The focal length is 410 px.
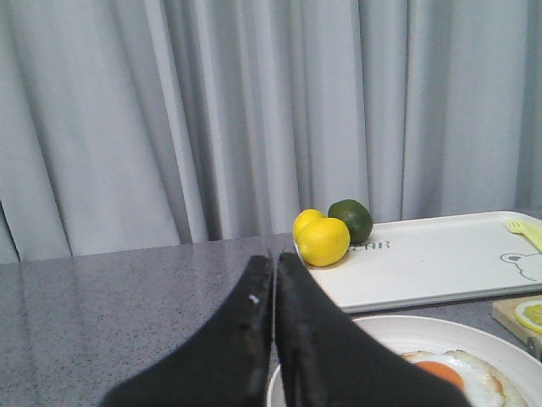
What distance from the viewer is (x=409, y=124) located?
29.30 inches

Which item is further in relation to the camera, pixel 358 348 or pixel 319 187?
pixel 319 187

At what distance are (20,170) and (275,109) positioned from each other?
44.6 cm

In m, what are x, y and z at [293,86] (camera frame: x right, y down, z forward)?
(0.039, -0.175, 0.738)

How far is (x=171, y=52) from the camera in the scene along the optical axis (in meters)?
0.71

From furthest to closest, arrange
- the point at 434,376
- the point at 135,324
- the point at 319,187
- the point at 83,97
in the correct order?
1. the point at 319,187
2. the point at 83,97
3. the point at 135,324
4. the point at 434,376

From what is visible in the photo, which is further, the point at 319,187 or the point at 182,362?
the point at 319,187

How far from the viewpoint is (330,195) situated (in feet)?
2.51

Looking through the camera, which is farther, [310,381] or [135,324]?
[135,324]

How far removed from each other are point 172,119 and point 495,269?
54.1 cm

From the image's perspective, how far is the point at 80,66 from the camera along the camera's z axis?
2.252 ft

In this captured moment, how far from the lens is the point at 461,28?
73.8 centimetres

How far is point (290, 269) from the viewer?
0.364 ft

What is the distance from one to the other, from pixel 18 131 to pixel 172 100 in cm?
25.9

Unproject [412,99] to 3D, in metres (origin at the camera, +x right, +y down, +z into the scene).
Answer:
(0.248, -0.149, 0.733)

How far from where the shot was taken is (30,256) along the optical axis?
29.62 inches

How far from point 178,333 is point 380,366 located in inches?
16.72

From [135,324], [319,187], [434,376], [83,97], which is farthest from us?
[319,187]

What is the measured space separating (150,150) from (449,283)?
524mm

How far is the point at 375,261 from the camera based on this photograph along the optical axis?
0.58m

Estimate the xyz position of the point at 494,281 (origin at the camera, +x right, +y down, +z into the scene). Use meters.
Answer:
(0.259, 0.113, 0.486)

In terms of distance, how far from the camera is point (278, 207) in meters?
0.77

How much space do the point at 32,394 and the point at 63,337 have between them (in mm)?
101
